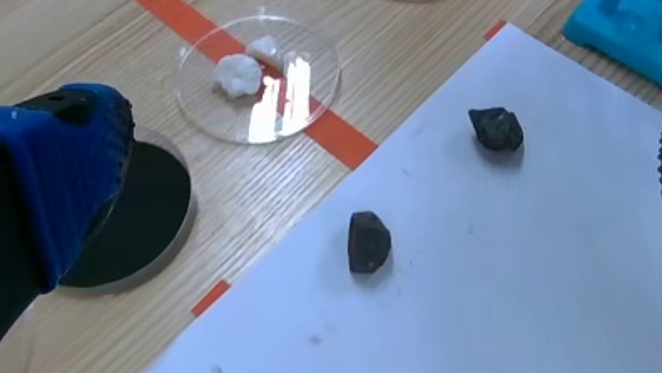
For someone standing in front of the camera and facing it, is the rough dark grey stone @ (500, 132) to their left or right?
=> Left.
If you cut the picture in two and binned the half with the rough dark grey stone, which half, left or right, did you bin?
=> Right.
